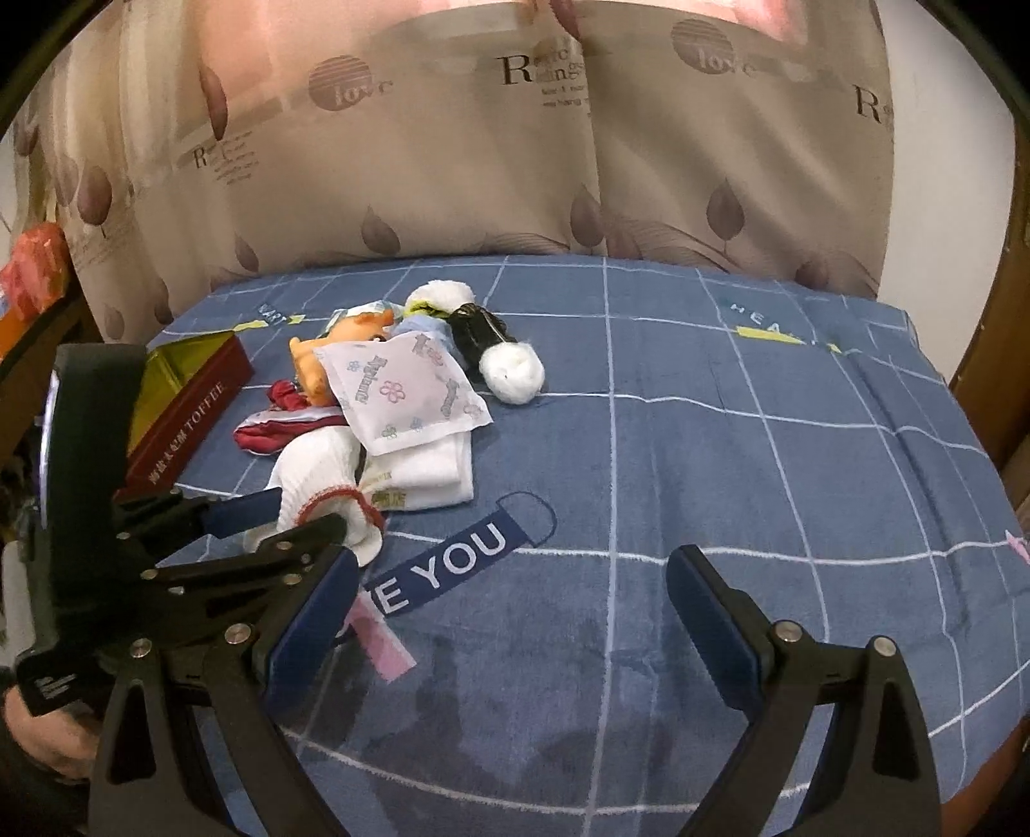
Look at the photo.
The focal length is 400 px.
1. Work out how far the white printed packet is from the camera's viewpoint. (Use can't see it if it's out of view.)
21.3 cm.
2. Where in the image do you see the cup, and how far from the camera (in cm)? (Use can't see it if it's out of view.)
can't see it
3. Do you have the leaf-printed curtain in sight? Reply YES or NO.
YES.
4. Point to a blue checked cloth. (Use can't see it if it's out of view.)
(708,450)
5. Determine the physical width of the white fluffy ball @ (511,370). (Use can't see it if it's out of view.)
Looks like 4.1 cm.
